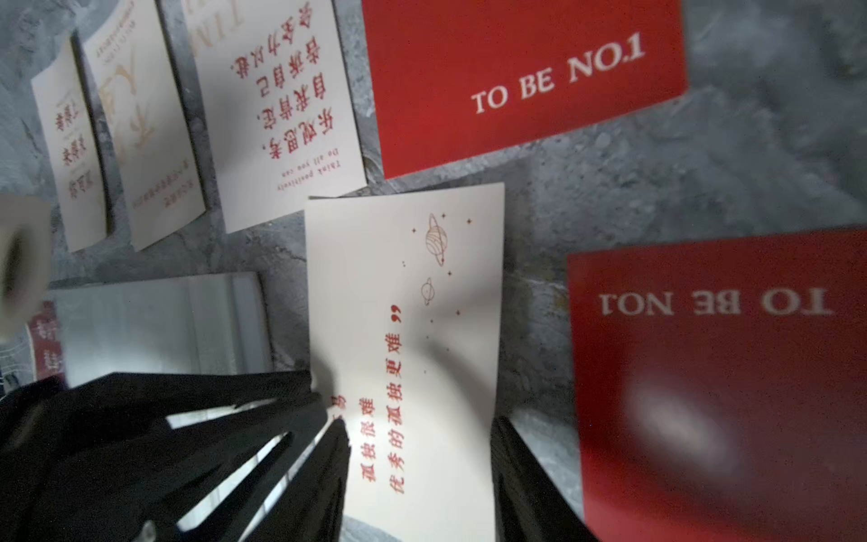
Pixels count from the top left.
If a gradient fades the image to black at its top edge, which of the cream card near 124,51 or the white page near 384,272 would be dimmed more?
The cream card
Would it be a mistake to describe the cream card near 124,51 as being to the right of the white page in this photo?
Yes
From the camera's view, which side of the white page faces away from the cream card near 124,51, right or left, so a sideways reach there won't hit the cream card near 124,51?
Right
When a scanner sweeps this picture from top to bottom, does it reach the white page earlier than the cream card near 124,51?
No
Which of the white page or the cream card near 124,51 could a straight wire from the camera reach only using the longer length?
The cream card
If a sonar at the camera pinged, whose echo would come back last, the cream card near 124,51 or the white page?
The cream card
